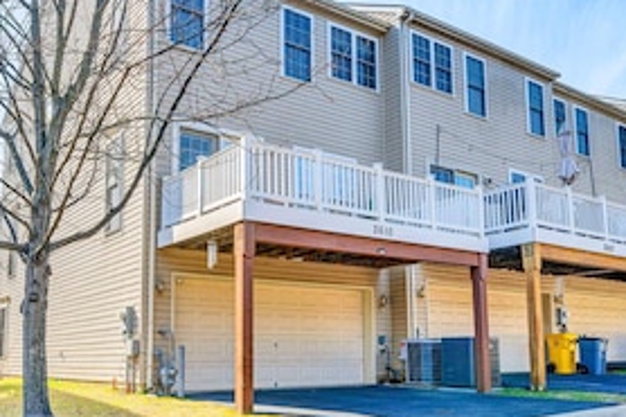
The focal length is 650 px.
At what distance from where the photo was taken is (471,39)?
59.7 feet

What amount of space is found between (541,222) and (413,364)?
13.9 feet

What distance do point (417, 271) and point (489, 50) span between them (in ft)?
23.2

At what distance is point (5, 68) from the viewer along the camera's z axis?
8.28 metres

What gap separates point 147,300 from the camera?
1233 cm

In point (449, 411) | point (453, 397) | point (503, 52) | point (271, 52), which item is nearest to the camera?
point (449, 411)

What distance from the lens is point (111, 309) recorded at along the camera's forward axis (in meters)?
13.6

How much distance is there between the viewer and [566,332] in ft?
60.4

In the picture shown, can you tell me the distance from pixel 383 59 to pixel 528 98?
17.8 ft

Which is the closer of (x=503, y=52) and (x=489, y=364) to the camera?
(x=489, y=364)

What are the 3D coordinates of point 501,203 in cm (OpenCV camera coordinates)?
(434, -5, 1523)

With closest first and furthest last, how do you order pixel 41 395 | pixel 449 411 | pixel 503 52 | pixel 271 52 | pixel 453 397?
pixel 41 395
pixel 449 411
pixel 453 397
pixel 271 52
pixel 503 52

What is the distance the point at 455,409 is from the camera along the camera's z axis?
10210 millimetres

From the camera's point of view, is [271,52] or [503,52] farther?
[503,52]

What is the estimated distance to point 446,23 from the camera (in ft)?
57.8

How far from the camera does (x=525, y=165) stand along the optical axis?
757 inches

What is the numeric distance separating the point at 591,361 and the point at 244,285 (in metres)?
11.6

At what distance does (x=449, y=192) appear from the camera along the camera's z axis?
44.5ft

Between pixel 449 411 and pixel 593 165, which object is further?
pixel 593 165

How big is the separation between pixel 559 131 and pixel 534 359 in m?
9.62

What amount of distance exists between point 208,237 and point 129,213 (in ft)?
8.07

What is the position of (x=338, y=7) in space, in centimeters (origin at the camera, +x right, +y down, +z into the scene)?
(61, -472, 1618)

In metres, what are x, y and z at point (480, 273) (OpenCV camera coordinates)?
(3.43, 1.37, 13.32)
